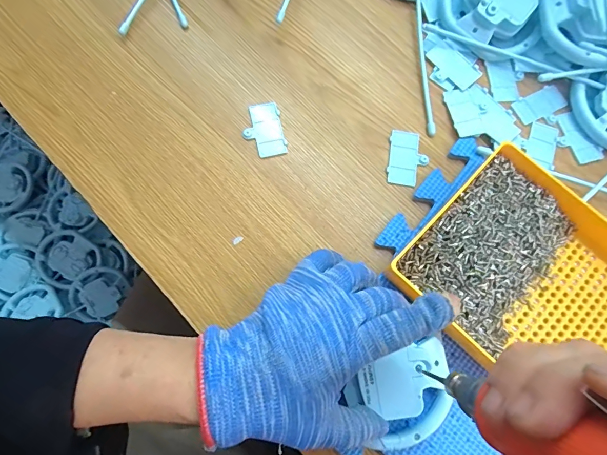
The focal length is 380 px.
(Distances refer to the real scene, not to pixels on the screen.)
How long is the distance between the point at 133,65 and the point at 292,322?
29.5cm

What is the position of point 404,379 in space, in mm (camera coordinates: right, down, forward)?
(70, 105, 261)

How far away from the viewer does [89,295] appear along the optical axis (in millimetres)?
650

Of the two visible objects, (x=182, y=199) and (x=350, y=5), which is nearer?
(x=182, y=199)

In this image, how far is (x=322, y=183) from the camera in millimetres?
338

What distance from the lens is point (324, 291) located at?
0.249 metres

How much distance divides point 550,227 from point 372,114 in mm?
179

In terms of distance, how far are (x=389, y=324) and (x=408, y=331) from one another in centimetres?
1.1

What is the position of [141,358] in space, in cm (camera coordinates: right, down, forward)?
(-9.4, 7.6, 21.8)

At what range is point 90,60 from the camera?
362 millimetres

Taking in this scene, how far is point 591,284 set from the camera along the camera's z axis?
0.309 m

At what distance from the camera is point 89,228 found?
698 millimetres

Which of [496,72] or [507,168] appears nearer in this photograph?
[507,168]

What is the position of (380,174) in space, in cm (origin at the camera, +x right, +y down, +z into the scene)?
(7.0, -4.8, 34.4)

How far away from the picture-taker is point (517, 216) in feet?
0.992

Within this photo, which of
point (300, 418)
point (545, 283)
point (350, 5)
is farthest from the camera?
point (350, 5)

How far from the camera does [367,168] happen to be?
34.5cm

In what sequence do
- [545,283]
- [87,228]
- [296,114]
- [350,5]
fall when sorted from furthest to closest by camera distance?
[87,228] > [350,5] > [296,114] > [545,283]

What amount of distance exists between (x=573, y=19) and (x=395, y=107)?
17.8cm

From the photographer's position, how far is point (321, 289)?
252mm

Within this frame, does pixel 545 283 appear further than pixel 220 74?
No

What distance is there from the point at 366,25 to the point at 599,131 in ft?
0.810

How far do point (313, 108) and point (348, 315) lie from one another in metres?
0.211
